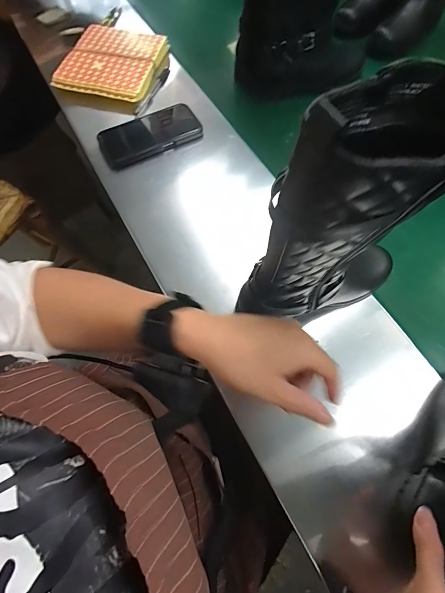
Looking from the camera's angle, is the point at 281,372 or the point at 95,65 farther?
the point at 95,65

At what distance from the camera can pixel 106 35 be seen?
0.579 metres

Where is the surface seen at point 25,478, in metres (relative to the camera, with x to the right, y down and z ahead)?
(-0.107, 0.098, 0.192)

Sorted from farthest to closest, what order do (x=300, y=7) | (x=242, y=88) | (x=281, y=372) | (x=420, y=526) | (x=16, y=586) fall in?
(x=242, y=88)
(x=300, y=7)
(x=420, y=526)
(x=281, y=372)
(x=16, y=586)

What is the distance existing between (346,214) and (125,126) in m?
0.501

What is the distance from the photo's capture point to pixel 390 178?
14.2 centimetres

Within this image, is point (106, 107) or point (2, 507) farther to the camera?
point (106, 107)

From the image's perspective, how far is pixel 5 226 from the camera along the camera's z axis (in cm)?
76.8

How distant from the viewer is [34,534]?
18.7 centimetres

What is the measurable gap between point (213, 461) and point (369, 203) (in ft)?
1.232

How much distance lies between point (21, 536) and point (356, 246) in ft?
0.860

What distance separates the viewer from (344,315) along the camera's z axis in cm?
156.9

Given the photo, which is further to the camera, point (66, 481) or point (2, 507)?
point (66, 481)

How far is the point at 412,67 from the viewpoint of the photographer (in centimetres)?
15.5

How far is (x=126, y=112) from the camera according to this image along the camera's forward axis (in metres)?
0.549

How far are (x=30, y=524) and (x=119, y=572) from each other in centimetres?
5.9

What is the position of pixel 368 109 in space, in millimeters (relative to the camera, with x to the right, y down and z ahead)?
(83, -108, 170)

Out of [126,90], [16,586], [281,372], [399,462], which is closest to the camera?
[16,586]

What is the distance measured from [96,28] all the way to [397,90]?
2.207 ft

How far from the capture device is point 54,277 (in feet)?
1.094

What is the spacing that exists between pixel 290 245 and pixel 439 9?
83.5cm

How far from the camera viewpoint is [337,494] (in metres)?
0.460

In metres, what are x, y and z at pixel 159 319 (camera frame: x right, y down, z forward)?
(-0.050, 0.016, 0.268)
